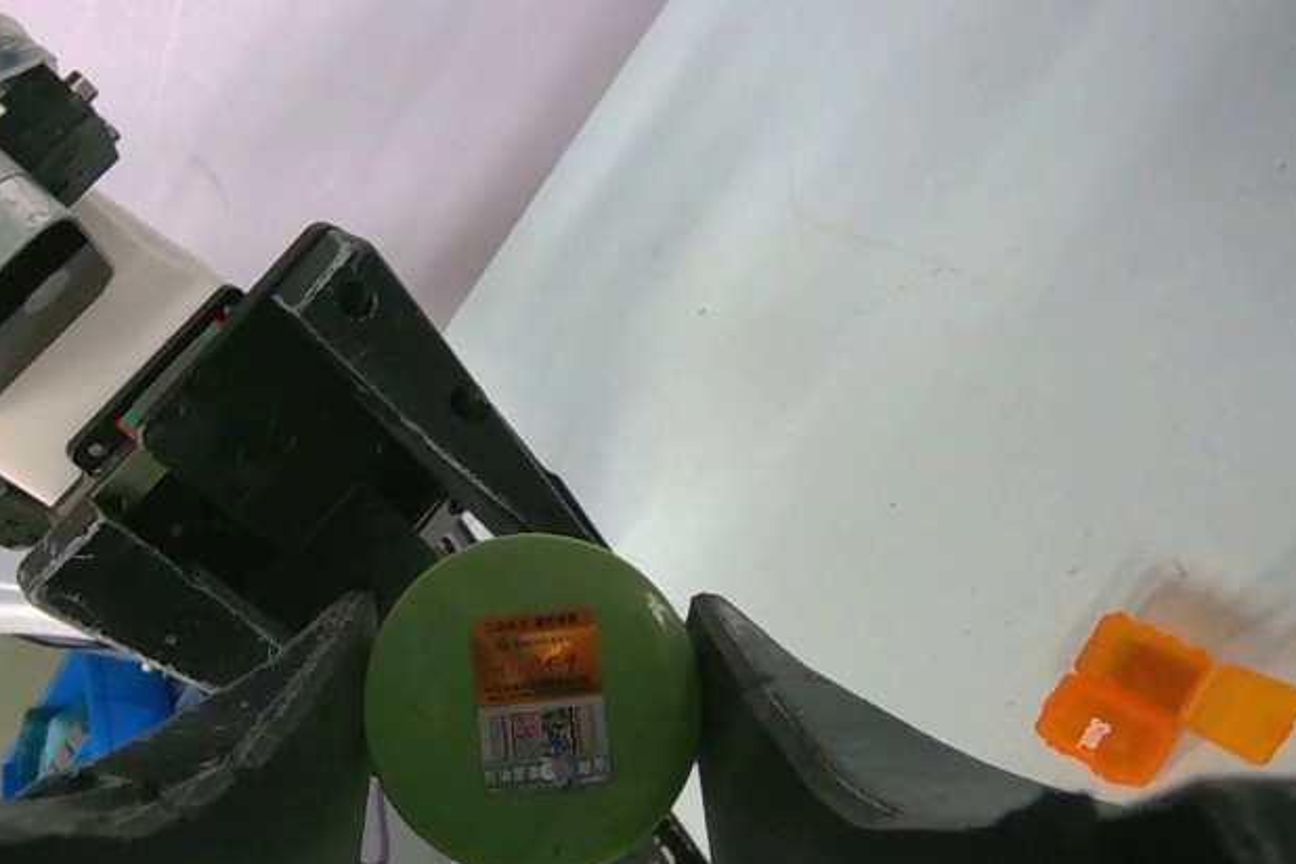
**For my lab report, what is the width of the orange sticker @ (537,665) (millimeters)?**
~17 millimeters

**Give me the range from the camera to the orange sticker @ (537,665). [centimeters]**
~12.7 centimeters

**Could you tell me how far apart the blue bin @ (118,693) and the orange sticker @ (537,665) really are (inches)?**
~33.5 inches

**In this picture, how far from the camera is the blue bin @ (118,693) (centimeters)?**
~85.9 centimeters

